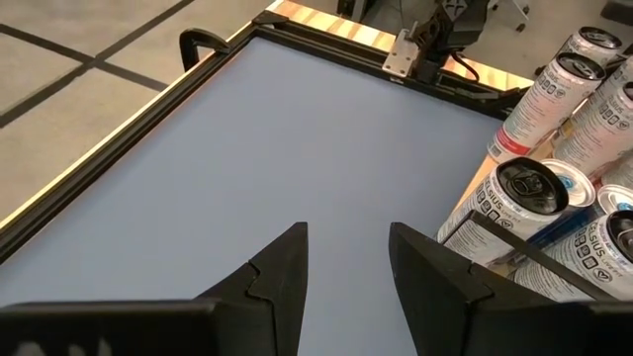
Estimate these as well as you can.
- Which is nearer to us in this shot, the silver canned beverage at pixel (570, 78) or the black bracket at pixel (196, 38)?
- the silver canned beverage
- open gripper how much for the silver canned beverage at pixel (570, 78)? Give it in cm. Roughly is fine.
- around 6 cm
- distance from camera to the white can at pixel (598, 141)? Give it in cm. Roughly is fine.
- around 40 cm
